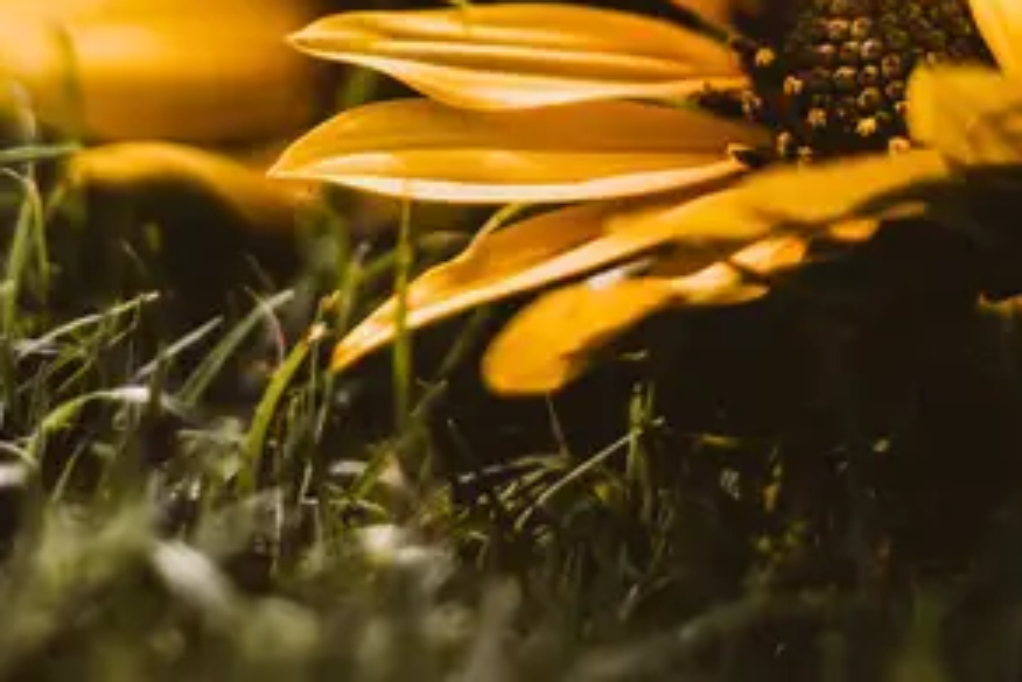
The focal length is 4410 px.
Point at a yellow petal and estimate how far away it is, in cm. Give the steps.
Position in the image: (516, 152)
Opposite edges: (278, 162), (750, 138)
Size in pixels = sqrt((750 - 278)^2 + (162 - 138)^2) = 473 px
Physical size ≈ 4.4 cm
Distance from the camera = focal length * physical size / size in pixels = 4410 * 4.4 / 473 = 41.0 cm
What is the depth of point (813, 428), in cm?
41.3
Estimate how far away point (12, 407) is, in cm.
41.1
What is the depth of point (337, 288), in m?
0.429
